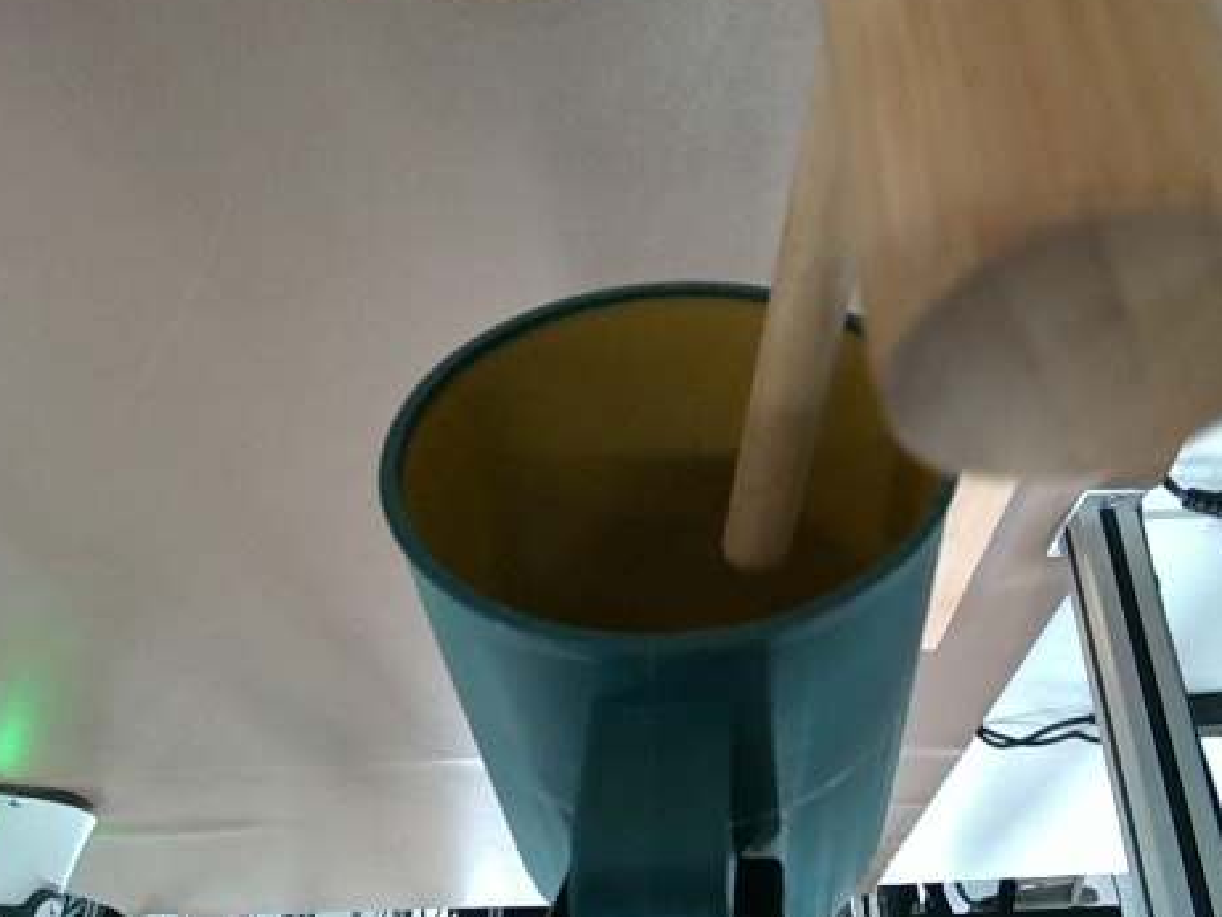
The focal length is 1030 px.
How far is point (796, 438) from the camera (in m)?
0.138
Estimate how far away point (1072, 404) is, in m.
0.068
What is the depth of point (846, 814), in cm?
15.2
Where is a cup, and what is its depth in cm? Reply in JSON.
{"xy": [685, 714], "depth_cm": 12.0}
